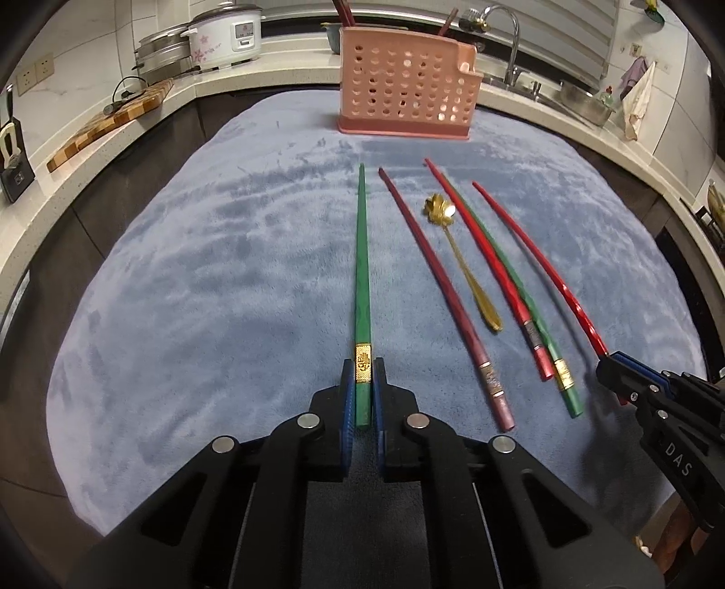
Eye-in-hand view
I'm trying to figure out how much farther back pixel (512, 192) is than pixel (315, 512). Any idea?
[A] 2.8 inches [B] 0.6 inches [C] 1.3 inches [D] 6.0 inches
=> D
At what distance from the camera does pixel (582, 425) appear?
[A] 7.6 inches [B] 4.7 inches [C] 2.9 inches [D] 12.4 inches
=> B
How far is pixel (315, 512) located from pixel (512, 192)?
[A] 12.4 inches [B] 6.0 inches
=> A
